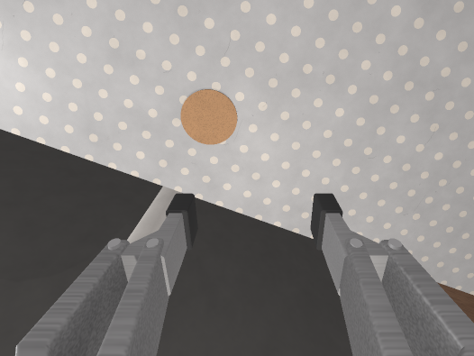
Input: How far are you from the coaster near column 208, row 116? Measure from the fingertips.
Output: 292 mm
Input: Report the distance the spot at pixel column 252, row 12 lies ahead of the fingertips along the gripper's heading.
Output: 290 mm
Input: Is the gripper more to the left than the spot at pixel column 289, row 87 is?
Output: Yes
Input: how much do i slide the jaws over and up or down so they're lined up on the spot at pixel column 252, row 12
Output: Left: 2 mm, up: 137 mm
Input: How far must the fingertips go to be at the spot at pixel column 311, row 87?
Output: 305 mm
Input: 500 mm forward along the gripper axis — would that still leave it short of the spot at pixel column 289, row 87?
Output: No
